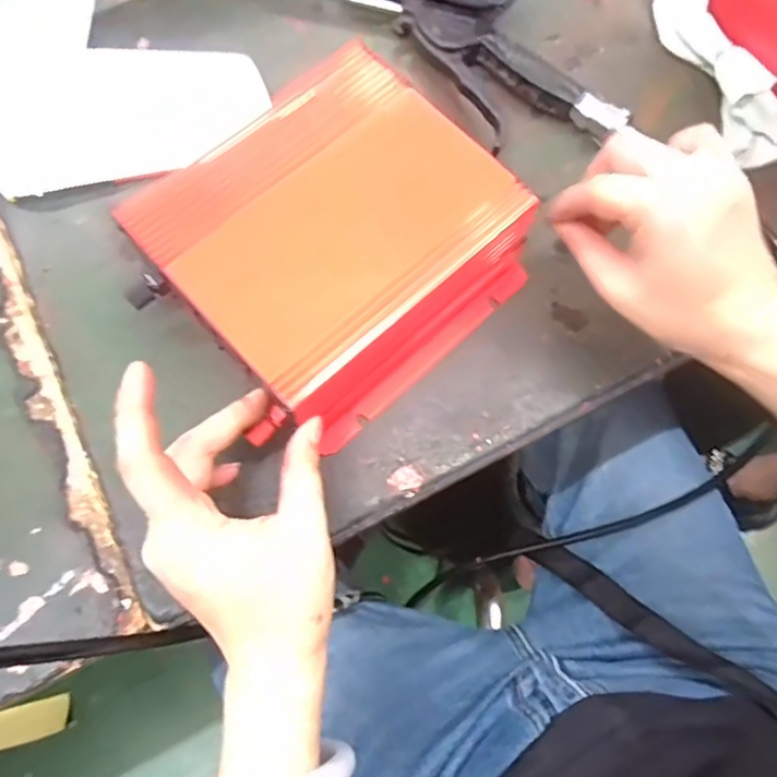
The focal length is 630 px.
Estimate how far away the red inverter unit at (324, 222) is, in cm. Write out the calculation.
Endpoints: (219, 337), (484, 149)
Actual size: about 18.0 cm
Apparent size = sqrt((484 - 219)^2 + (337 - 149)^2) = 325 px
Distance from the camera = focal length * actual size / apparent size = 630 * 18.0 / 325 = 34.9 cm
